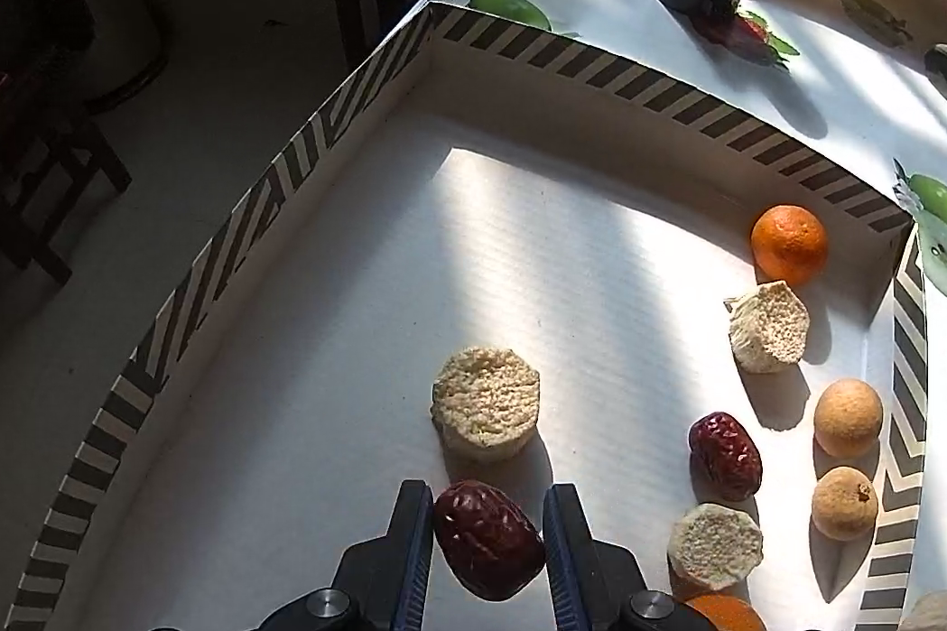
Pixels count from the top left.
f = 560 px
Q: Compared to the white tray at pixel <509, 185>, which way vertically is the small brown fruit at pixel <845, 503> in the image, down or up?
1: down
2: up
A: 1: down
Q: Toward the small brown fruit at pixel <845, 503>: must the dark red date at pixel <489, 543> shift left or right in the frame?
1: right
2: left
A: 1: right
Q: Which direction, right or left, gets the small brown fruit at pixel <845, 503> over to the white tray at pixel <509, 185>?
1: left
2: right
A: 1: left
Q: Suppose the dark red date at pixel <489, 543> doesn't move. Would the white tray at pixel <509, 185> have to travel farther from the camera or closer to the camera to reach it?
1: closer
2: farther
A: 1: closer
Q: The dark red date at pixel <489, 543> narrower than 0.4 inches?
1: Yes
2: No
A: 2: No
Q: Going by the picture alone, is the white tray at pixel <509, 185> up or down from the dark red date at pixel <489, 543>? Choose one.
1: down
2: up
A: 2: up
